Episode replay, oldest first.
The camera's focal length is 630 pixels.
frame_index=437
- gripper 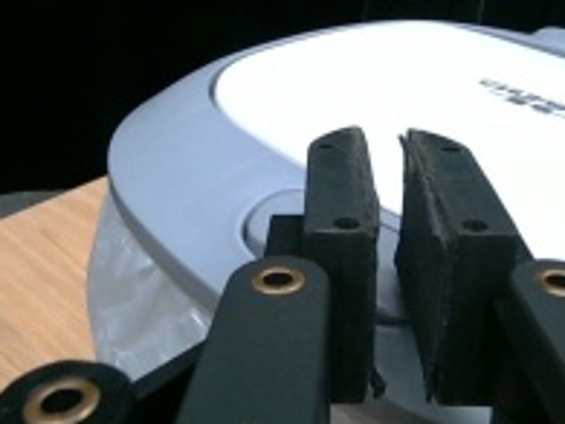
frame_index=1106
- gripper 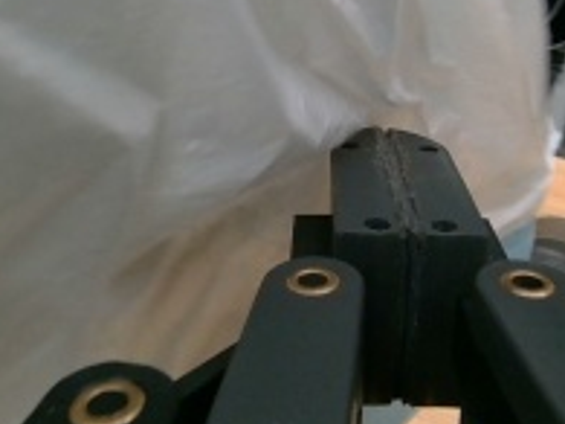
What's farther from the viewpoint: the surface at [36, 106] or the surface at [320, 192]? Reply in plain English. The surface at [320, 192] is further away.
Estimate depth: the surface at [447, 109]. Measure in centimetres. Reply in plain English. About 14.9 centimetres.
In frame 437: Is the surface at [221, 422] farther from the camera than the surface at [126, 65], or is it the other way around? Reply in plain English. The surface at [126, 65] is deeper.
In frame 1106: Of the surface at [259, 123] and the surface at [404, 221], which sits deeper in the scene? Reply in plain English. The surface at [259, 123] is further away.
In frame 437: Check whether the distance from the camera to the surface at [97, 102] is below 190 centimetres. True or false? true
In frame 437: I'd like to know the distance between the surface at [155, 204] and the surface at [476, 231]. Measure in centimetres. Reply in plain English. approx 6.7 centimetres
